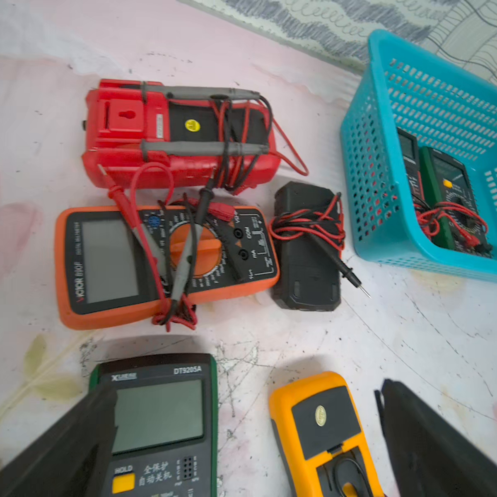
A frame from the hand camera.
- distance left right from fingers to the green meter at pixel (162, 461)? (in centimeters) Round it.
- Left 6 centimeters.
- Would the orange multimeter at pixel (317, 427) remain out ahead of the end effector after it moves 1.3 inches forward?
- Yes.
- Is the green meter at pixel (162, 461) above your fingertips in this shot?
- No.
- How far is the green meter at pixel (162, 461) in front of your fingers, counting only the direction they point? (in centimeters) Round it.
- 4 centimeters.
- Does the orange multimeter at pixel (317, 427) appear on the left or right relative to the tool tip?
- Right.
